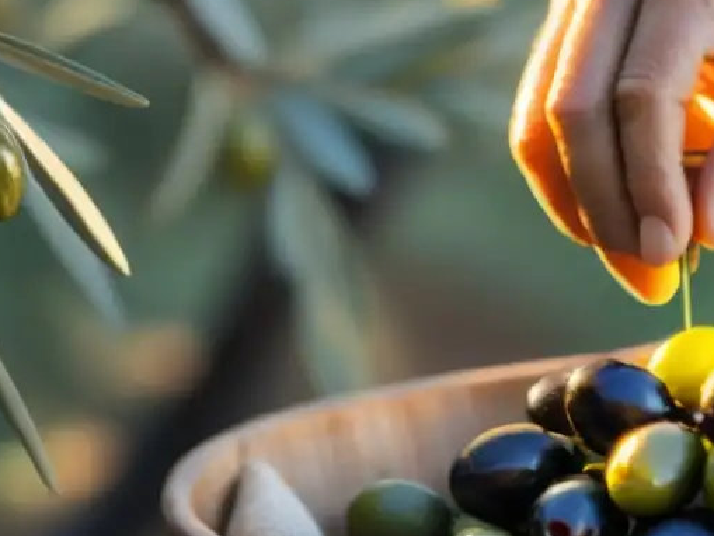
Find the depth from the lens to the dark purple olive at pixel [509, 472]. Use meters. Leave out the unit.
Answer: 0.588
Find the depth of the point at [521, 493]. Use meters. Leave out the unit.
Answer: 0.587
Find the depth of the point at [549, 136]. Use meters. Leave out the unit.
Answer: 0.643
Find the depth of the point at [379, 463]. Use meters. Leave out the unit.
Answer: 0.651
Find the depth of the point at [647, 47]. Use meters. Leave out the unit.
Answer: 0.623
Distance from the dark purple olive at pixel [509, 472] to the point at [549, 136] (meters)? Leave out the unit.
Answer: 0.088
